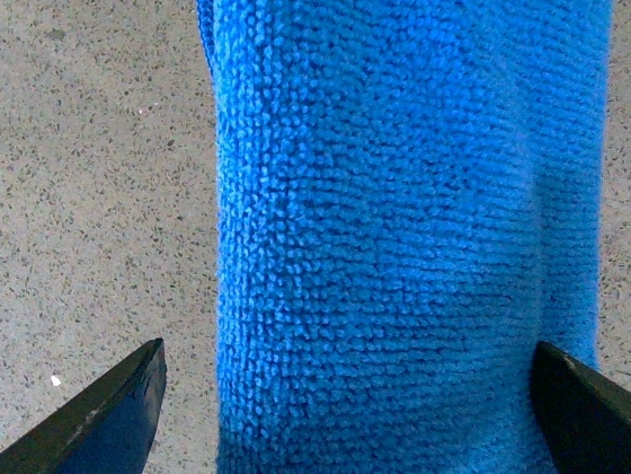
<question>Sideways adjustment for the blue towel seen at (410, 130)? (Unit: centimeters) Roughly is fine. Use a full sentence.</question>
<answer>The horizontal offset in the image from the tool tip to the blue towel seen at (410, 130) is 1 centimeter to the right.</answer>
